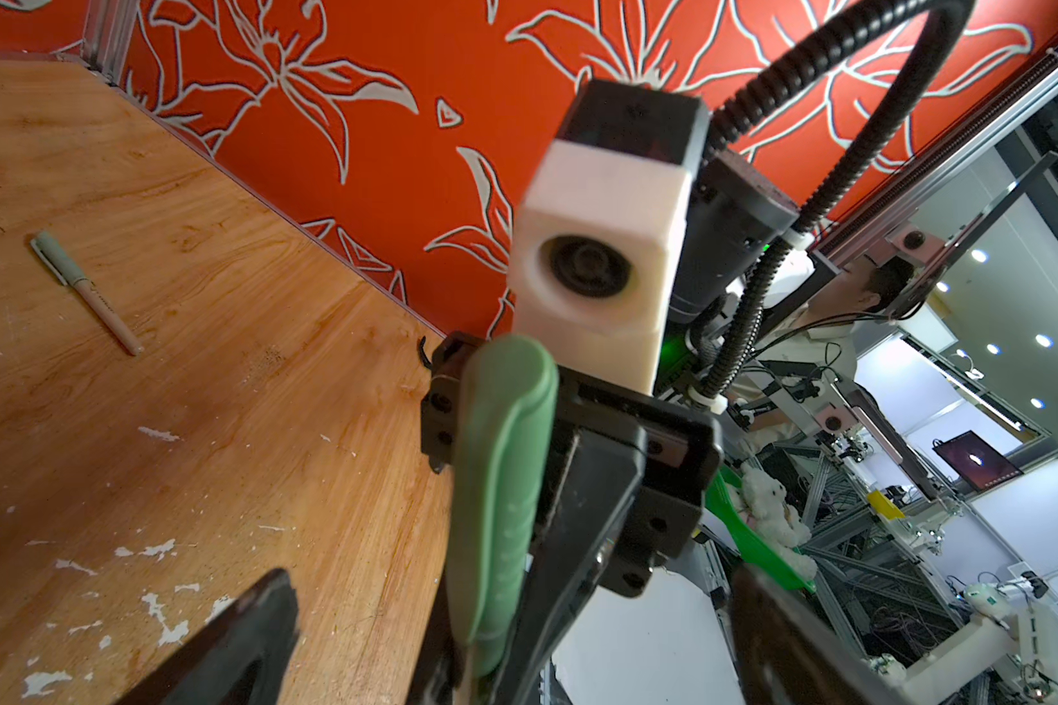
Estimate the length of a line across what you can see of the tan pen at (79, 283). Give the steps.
True size ≈ 13.4 cm
Edges: (36, 236), (140, 352)
Size in the image = √((140 − 36)² + (352 − 236)²) = 156 px
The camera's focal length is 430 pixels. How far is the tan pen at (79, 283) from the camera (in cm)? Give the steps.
Distance = focal length × true size / size in the image = 430 × 13.4 / 156 = 36.9 cm
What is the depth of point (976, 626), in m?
0.73
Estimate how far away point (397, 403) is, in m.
0.56
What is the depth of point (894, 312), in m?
0.55
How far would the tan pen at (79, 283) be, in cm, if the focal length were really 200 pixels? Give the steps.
Distance = focal length × true size / size in the image = 200 × 13.4 / 156 = 17.2 cm
